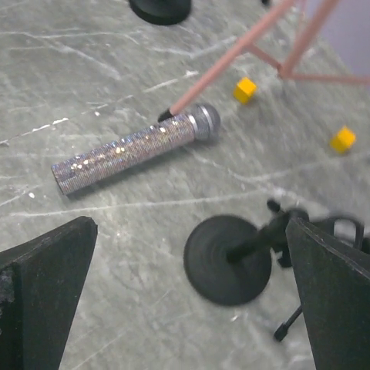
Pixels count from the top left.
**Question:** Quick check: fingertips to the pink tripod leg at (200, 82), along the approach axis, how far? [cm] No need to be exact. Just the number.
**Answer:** 30

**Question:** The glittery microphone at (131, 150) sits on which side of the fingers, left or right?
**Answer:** left

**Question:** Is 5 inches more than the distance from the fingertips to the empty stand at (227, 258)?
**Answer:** No

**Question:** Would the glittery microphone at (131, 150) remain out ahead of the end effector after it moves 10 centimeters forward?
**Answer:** Yes

